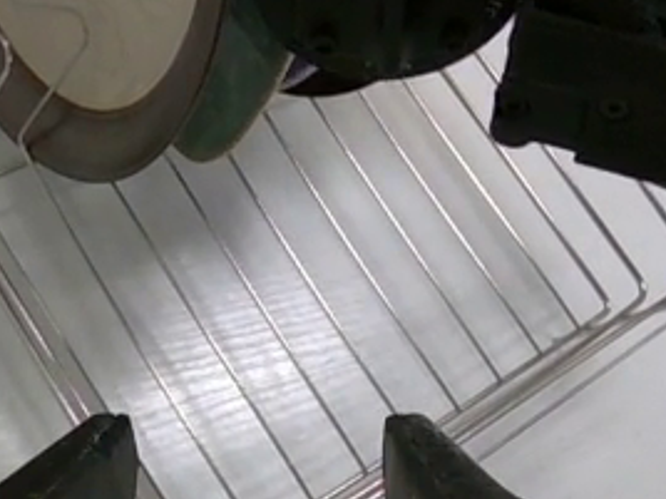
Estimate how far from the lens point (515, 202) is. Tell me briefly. Roughly 552 millimeters.
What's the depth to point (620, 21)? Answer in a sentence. That's 167 millimeters.
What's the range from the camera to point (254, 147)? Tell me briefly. Maybe 501 millimeters.
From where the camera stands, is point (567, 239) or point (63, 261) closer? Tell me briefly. Point (63, 261), I think.
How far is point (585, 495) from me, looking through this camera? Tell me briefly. Roughly 485 millimeters.
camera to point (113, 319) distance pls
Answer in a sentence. It's 428 millimeters away.
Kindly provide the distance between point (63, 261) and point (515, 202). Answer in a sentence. My estimate is 255 millimeters.
